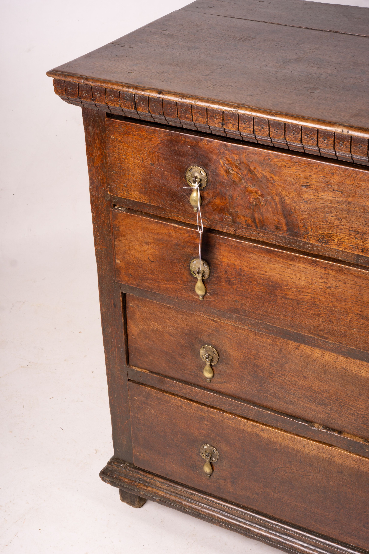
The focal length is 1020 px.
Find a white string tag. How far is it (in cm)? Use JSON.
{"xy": [201, 220], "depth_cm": 152.3}
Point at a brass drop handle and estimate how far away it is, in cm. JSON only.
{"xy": [196, 184], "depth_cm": 148.2}
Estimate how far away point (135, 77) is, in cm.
146.8
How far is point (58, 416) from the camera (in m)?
2.146
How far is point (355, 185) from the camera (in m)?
1.388
